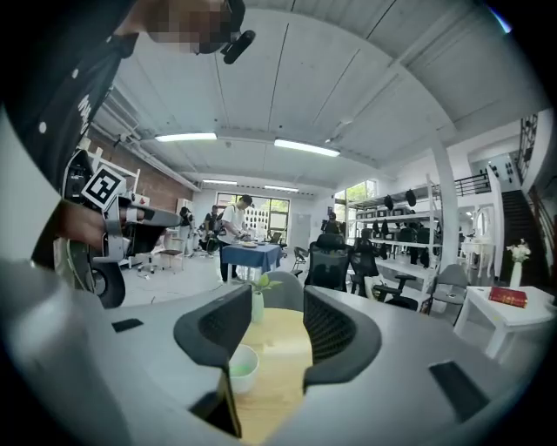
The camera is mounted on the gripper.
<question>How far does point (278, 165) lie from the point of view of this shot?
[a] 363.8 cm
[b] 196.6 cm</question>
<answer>a</answer>
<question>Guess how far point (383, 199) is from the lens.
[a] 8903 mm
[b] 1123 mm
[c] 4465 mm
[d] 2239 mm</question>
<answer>d</answer>
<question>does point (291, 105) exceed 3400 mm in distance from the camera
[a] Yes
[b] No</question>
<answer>b</answer>
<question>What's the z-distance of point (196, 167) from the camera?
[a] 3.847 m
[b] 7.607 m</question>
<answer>a</answer>
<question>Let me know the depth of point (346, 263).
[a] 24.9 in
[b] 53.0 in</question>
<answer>b</answer>
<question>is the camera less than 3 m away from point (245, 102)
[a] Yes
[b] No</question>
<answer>a</answer>
